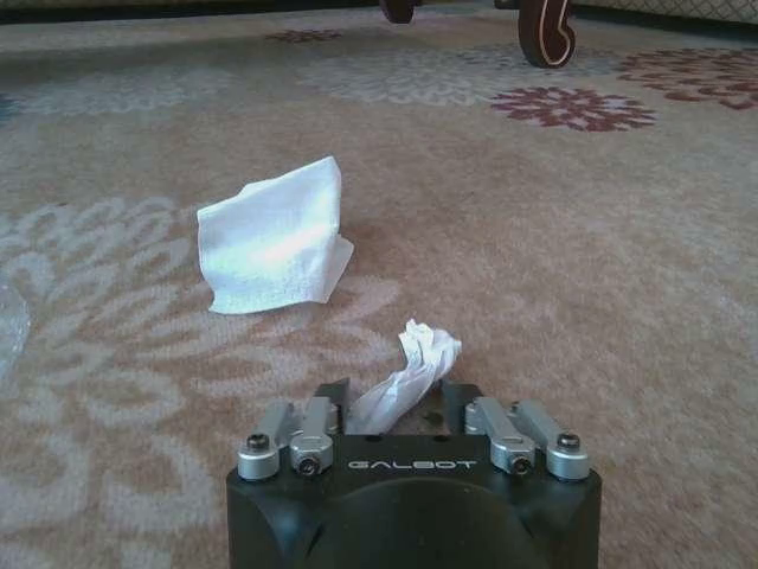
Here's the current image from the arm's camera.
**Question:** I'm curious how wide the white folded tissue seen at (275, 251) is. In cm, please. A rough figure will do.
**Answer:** 9 cm

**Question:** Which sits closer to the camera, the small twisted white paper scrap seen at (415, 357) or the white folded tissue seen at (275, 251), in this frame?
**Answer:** the small twisted white paper scrap

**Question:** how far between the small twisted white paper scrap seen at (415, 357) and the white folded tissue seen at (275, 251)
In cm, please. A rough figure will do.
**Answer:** 11 cm

